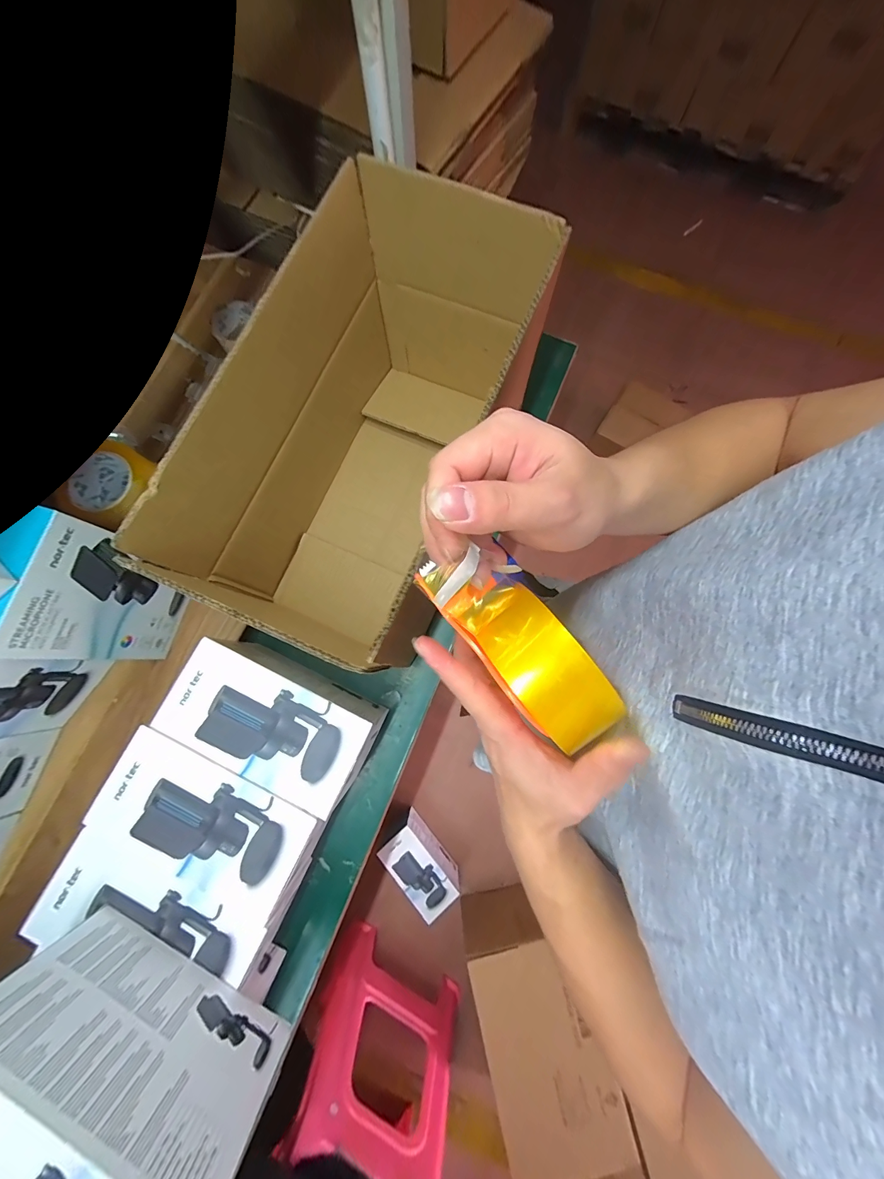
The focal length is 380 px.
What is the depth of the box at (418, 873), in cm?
115.7
